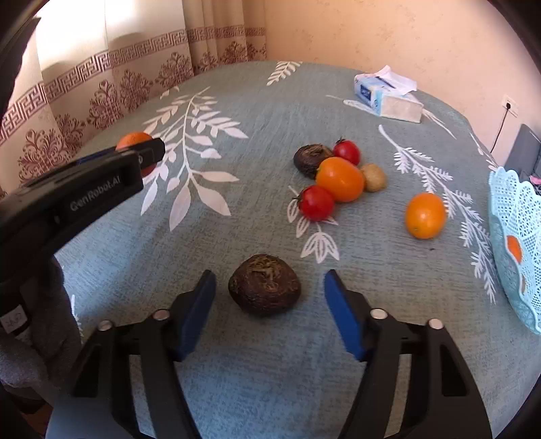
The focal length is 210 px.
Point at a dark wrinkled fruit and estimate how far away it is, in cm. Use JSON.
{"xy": [265, 287], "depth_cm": 10.9}
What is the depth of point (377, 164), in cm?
20.1
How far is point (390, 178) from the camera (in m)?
0.188
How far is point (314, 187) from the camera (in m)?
0.152
